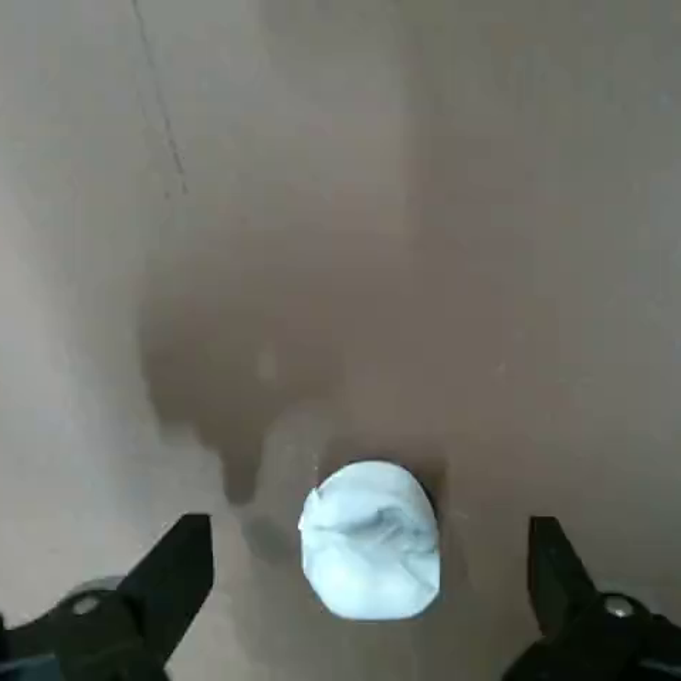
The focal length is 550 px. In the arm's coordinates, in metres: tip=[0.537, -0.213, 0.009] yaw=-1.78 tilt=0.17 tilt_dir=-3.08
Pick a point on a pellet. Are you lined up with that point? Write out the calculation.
Pellet: pixel (368, 561)
Going straight down, the gripper lands at: (373, 526)
Error right in the image ≈ -0.001 m
Error up in the image ≈ -0.004 m
Image right, in the arm's axes = (cos(yaw), sin(yaw)) = (cos(-1.78), sin(-1.78)) = (-0.208, -0.978)
Image up, in the arm's axes = (-sin(yaw), cos(yaw)) = (0.978, -0.208)
Move = error right × image right + error up × image up = -0.001 × (-0.208, -0.978) + (-0.004) × (0.978, -0.208) = (-0.004, 0.002) m
Target = tip + move = (0.537, -0.213) + (-0.004, 0.002) = (0.533, -0.211) m
Distance to move = √((-0.004)² + 0.002²) = 0.004 m
Lined up (within 0.02 m)? 0.004 < 0.02, so yes
